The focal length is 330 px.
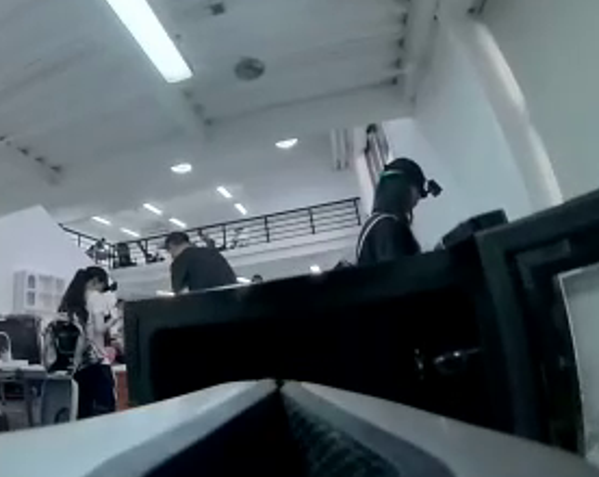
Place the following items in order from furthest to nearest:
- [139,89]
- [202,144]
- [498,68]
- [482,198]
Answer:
[202,144] > [139,89] > [482,198] > [498,68]

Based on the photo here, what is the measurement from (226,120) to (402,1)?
6.092 ft

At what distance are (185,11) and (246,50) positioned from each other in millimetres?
554

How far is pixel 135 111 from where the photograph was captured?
8.348ft

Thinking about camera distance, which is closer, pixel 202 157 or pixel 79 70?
pixel 79 70

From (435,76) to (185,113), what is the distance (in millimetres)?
2013

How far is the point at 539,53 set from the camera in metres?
1.269

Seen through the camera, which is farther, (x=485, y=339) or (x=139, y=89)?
(x=139, y=89)

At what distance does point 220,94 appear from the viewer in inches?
102.50

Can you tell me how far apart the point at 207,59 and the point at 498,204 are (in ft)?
7.240

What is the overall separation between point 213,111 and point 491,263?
3.018 m

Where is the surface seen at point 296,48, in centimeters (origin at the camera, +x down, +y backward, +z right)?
(-143.6, -224.3, -1.4)

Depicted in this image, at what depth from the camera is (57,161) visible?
2.975 m

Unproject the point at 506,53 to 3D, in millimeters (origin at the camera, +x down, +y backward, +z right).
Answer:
(-1037, -1524, 1185)

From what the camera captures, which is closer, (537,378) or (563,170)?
(537,378)

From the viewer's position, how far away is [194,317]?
1.033 feet

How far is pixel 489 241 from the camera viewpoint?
0.716 feet

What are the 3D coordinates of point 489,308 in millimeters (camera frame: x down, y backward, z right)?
(59, -248, 157)

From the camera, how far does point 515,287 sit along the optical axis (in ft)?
0.677

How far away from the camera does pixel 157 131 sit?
288.6cm

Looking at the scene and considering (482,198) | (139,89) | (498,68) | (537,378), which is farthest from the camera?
(139,89)

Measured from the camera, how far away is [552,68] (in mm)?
1222

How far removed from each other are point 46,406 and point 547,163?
3.193m
